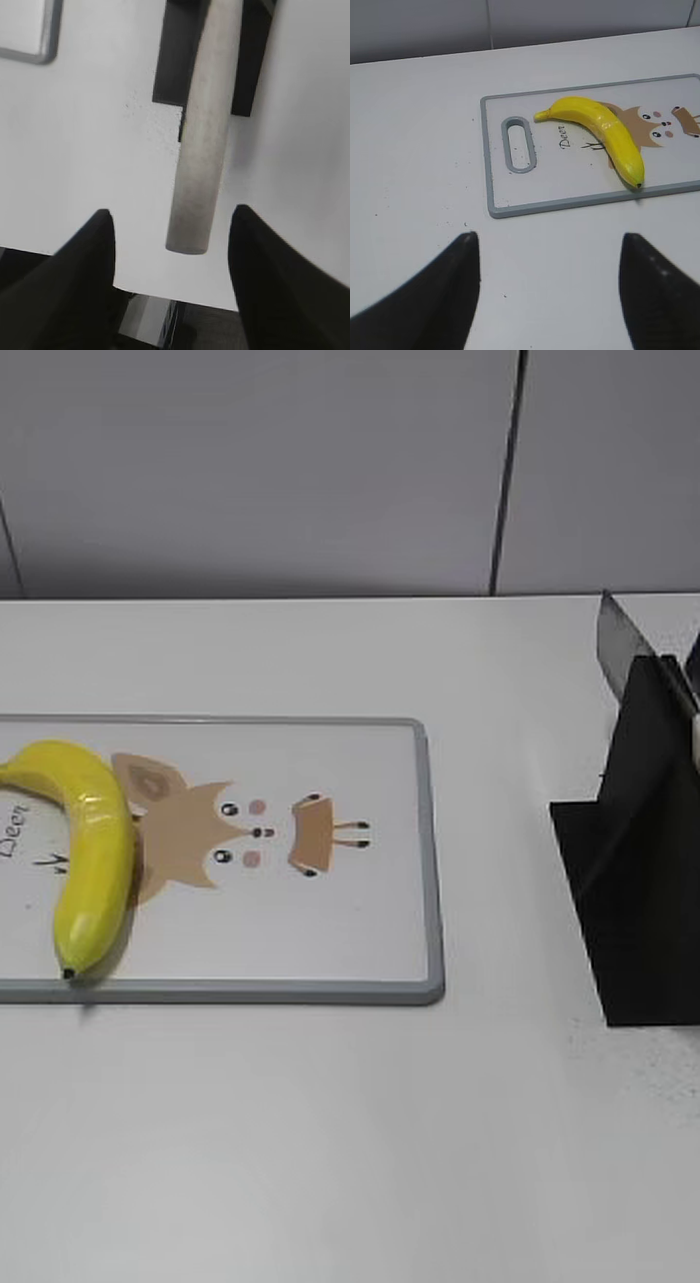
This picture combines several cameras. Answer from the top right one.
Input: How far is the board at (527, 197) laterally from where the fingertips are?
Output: For the board at (527, 197): 2.3 cm left.
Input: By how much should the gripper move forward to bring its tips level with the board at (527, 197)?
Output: The board at (527, 197): 29.1 cm.
